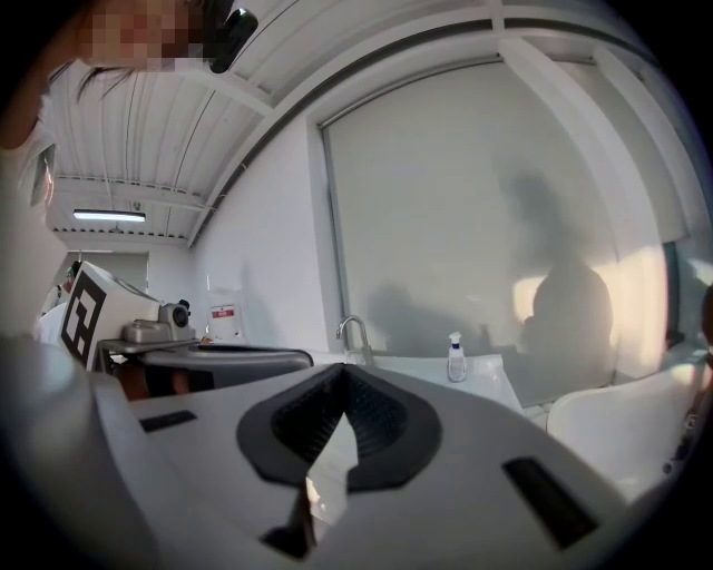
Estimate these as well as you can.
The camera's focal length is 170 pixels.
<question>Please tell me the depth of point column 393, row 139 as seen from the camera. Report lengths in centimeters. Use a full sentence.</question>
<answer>The depth at point column 393, row 139 is 78 centimeters.</answer>
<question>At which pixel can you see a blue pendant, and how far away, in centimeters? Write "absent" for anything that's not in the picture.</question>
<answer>absent</answer>
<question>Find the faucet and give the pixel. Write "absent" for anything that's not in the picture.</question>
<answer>column 365, row 351</answer>
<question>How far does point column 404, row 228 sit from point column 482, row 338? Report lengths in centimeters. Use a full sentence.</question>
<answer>As the crow flies, point column 482, row 338 to point column 404, row 228 is 61 centimeters.</answer>
